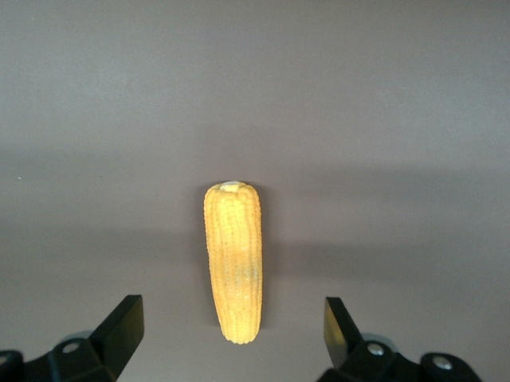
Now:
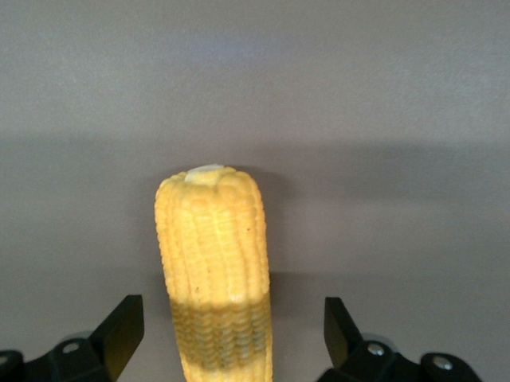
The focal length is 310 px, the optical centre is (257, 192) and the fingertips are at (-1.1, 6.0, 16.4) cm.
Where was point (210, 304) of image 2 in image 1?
[231, 251]
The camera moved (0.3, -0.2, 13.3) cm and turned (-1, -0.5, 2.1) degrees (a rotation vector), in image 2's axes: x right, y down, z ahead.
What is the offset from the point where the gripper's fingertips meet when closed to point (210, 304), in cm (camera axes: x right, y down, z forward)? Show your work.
Same point in image 1: (231, 251)
Lens distortion: small
With the camera's turn undone = (231, 251) rotated by (1, 0.5, -2.1) degrees = (236, 246)
Shift in y = 246 - 304 = -58 px
Pixels from centre = 246 - 192 = 54 px
Depth = (focal length * move down - pixels from centre * move ahead) / shift = (310 * (-0.2) - 54 * 13.3) / (-58) = (-62 - 718.2) / (-58) = -780.2 / (-58) = 13.5 cm
Right of the camera = (x - centre x) * depth / focal length = (210 - 257) * 13.5 / 310 = -2.0 cm
Down from the camera = (y - centre y) * depth / focal length = (304 - 192) * 13.5 / 310 = 4.9 cm
From the fingertips = (right, down, depth) - fingertips = (-2.0, 4.9, 13.5) - (-1.1, 6.0, 16.4) = (-0.9, -1.1, -2.9) cm
If I closed now, would that point be between the fingertips? maybe
